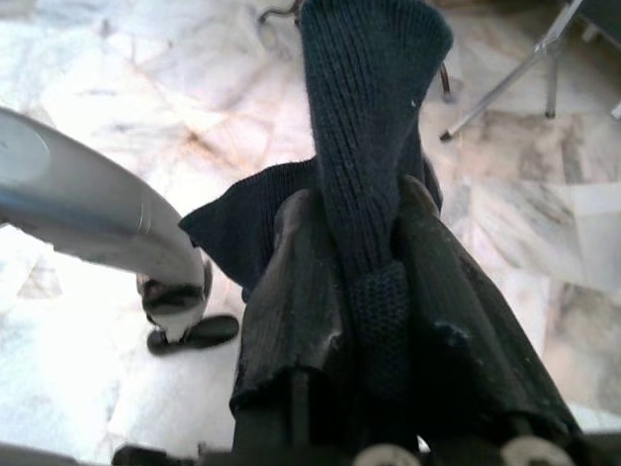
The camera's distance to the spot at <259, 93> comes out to 126 centimeters.
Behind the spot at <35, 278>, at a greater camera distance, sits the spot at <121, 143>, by 22 centimeters.
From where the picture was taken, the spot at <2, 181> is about 25 centimeters away.
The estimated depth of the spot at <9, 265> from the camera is 89 centimeters.
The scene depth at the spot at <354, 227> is 6 centimeters.
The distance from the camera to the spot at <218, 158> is 111 centimeters.
